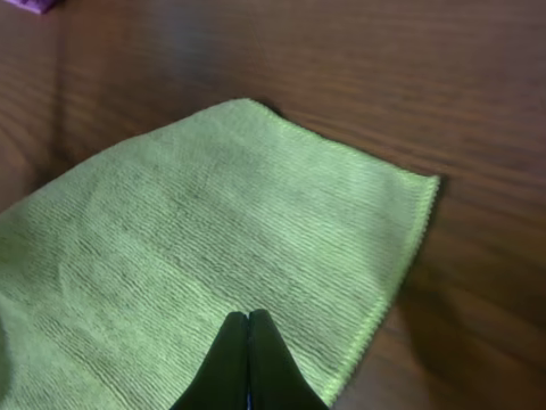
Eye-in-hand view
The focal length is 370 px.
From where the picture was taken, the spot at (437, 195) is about 0.16 m away.
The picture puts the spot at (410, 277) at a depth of 0.15 m.
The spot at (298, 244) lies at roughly 0.17 m from the camera.
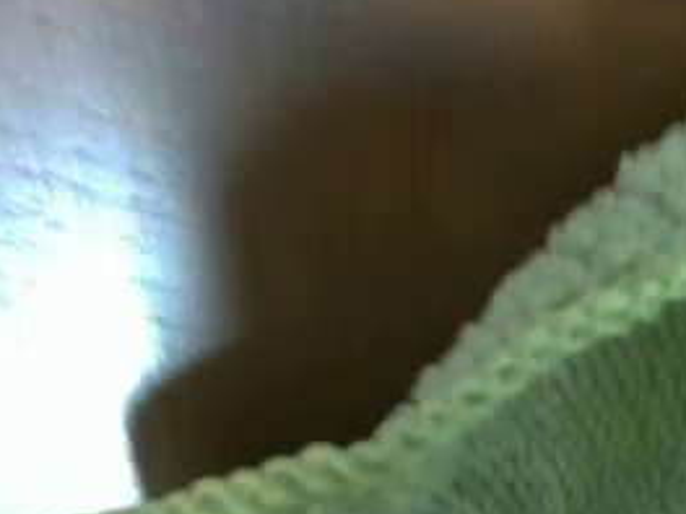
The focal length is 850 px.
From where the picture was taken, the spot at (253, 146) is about 0.08 m away.
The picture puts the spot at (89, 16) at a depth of 0.08 m.
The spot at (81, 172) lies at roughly 0.08 m from the camera.
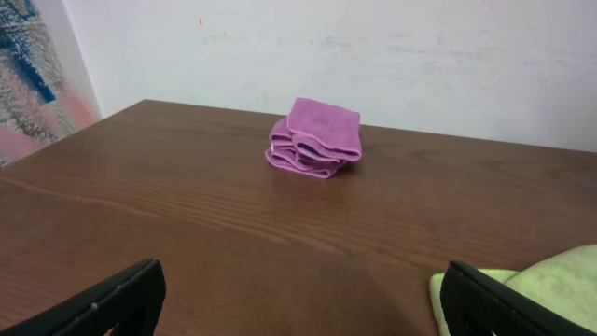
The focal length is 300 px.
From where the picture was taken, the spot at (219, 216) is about 0.37 m away.
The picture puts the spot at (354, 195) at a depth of 0.42 m.
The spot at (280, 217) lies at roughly 0.37 m from the camera.
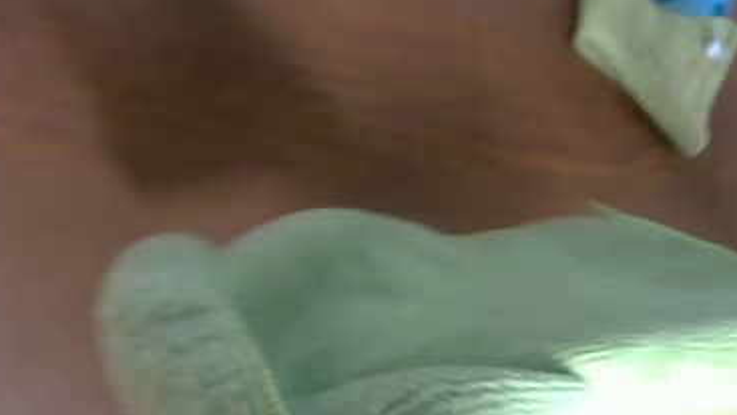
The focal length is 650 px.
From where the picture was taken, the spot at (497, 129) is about 0.49 m away.
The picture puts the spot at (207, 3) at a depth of 0.39 m.
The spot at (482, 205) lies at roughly 0.47 m from the camera.
